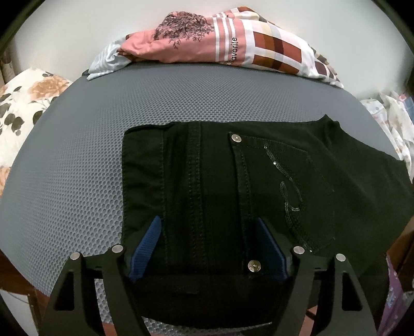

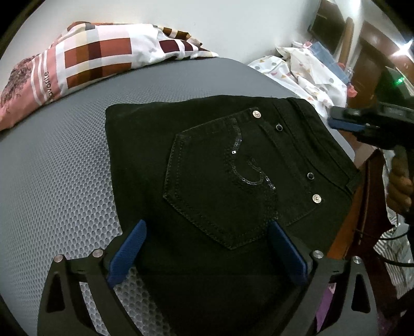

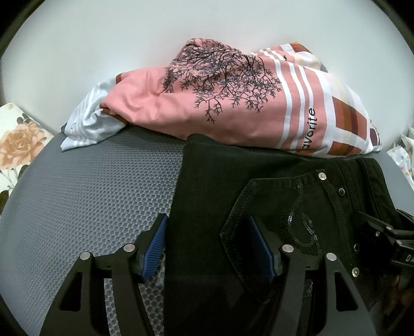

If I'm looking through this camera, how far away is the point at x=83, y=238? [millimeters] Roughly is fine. about 114 millimeters
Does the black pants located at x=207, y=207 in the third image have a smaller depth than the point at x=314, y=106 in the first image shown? yes
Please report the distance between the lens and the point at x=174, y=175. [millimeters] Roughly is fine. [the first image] about 122 millimeters
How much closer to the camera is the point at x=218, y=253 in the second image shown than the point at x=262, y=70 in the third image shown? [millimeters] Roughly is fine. 64 millimeters
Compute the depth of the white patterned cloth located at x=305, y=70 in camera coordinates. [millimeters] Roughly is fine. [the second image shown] about 578 millimeters
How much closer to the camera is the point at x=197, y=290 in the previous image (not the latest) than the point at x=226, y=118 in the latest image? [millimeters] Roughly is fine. 83 millimeters
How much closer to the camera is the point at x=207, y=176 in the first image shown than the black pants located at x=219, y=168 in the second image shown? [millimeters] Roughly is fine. 27 millimeters
